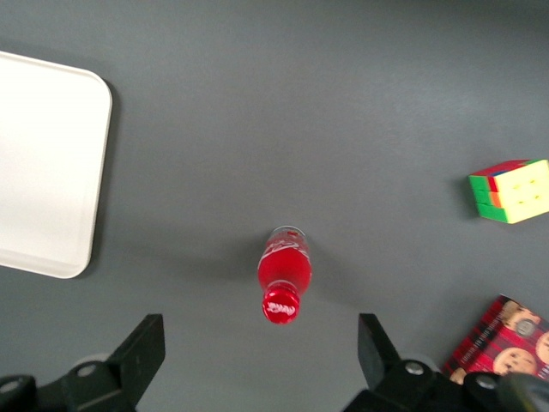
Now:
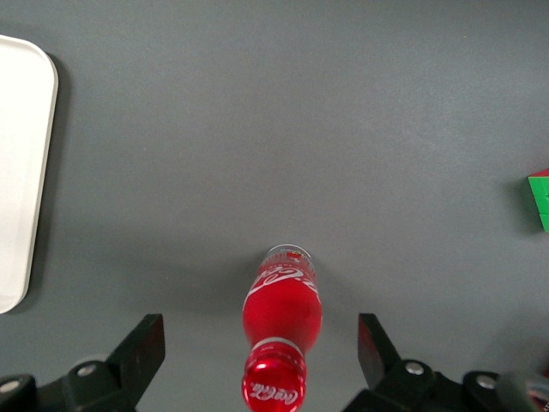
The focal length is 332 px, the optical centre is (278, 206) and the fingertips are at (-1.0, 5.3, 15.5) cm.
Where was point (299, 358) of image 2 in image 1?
[296, 291]
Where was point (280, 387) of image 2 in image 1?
[284, 305]
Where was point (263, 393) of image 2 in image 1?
[275, 308]
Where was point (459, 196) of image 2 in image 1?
[417, 189]
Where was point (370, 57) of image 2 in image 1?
[352, 82]
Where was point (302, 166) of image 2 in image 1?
[299, 166]
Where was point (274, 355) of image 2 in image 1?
[280, 287]
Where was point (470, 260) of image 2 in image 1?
[425, 238]
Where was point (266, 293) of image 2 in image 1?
[273, 257]
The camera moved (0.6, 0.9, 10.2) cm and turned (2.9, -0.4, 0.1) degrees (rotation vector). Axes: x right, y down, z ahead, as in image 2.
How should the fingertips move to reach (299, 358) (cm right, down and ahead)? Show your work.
Match in image 1: (296, 291)
Lens distortion: small
Without the rotation = (296, 291) rotated by (-2.9, 0.4, -0.1) degrees = (299, 309)
Parallax in y = 309 - 358 = -49 px
Pixels from centre = 309 - 206 = 103 px
Depth = (focal length · move down - pixels from centre · move ahead) / parallax = (332 · 0.9 - 103 · 10.2) / (-49) = (298.8 - 1050.6) / (-49) = -751.8 / (-49) = 15.3 cm
Right of the camera = (x - centre x) · depth / focal length = (299 - 278) · 15.3 / 332 = 1.0 cm
Down from the camera = (y - centre y) · depth / focal length = (358 - 206) · 15.3 / 332 = 7.0 cm
From the fingertips = (right, down, depth) - fingertips = (1.0, 7.0, 15.3) - (-1.0, 5.3, 15.5) = (2.0, 1.7, -0.2) cm
Between the fingers? maybe
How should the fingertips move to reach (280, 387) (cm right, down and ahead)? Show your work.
Match in image 1: (284, 305)
Lens distortion: small
Without the rotation = (284, 305) rotated by (-2.9, 0.4, -0.1) degrees = (287, 324)
Parallax in y = 324 - 387 = -63 px
Pixels from centre = 324 - 206 = 118 px
Depth = (focal length · move down - pixels from centre · move ahead) / parallax = (332 · 0.9 - 118 · 10.2) / (-63) = (298.8 - 1203.6) / (-63) = -904.8 / (-63) = 14.4 cm
Right of the camera = (x - centre x) · depth / focal length = (280 - 278) · 14.4 / 332 = 0.1 cm
Down from the camera = (y - centre y) · depth / focal length = (387 - 206) · 14.4 / 332 = 7.9 cm
From the fingertips = (right, down, depth) - fingertips = (0.1, 7.9, 14.4) - (-1.0, 5.3, 15.5) = (1.1, 2.6, -1.1) cm
Between the fingers? no
